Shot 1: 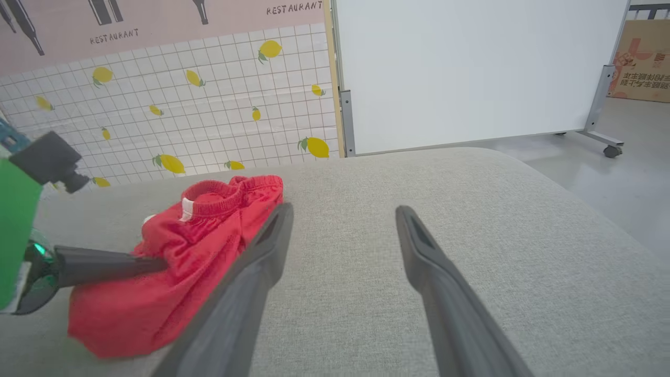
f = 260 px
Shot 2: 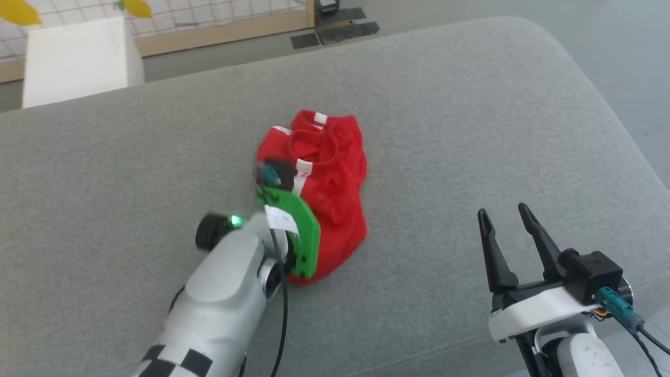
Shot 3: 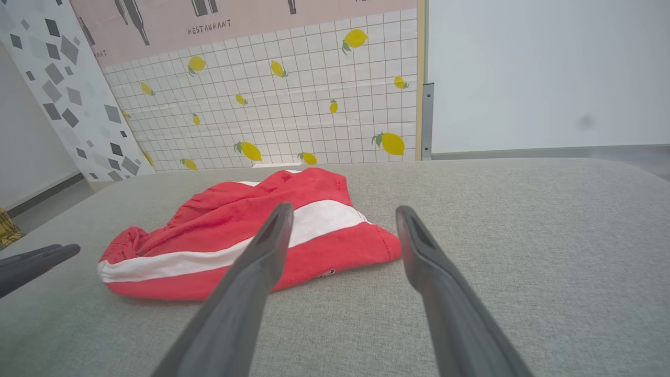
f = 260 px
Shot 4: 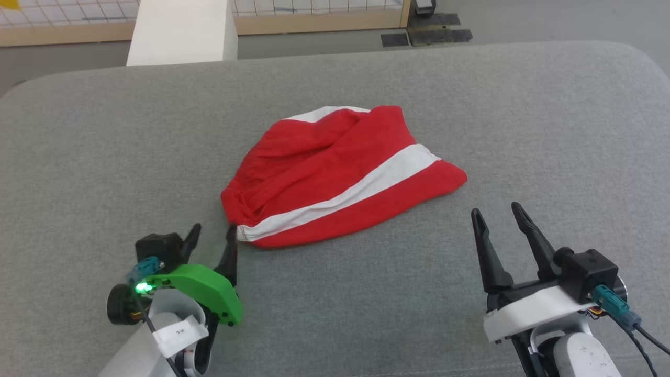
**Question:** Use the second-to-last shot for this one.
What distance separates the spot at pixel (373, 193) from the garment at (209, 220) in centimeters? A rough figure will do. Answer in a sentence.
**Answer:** In the real scene, the spot at pixel (373, 193) and the garment at (209, 220) are separated by 21 cm, point to point.

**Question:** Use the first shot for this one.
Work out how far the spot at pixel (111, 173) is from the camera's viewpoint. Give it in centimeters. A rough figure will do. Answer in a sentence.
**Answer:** Relative to the camera, the spot at pixel (111, 173) sits at a depth of 104 cm.

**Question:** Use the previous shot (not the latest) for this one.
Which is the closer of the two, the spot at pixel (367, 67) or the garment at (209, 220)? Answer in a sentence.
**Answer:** Of the garment at (209, 220) and the spot at pixel (367, 67), the one nearer the lens is the garment at (209, 220).

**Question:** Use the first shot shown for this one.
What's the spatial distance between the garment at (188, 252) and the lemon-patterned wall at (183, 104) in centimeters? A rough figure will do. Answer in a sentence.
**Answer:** Measured in 3D, the distance from the garment at (188, 252) to the lemon-patterned wall at (183, 104) is 85 cm.

